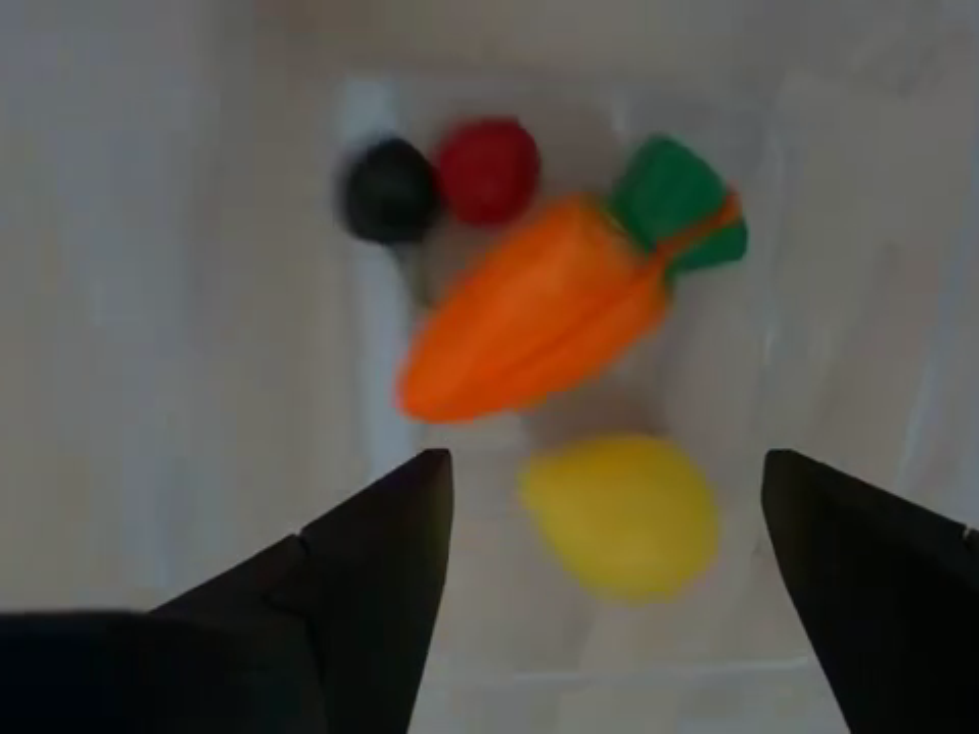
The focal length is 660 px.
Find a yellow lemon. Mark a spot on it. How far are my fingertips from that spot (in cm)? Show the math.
Where the fingertips would meet: pixel (612, 489), depth ≈ 11.0 cm
Yellow lemon: pixel (616, 496), depth ≈ 16.0 cm
Ahead = object depth − fingertip depth = 16.0 − 11.0 = 5.0 cm
Right of the fingertips ≈ 0.6 cm
Down from the fingertips ≈ 1.1 cm
Distance = √(ahead² + right² + down²) = √(5.0² + 0.6² + 1.1²) = 5.2 cm
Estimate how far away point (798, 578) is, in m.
0.10
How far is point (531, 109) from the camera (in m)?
0.16
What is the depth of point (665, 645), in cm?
22.7
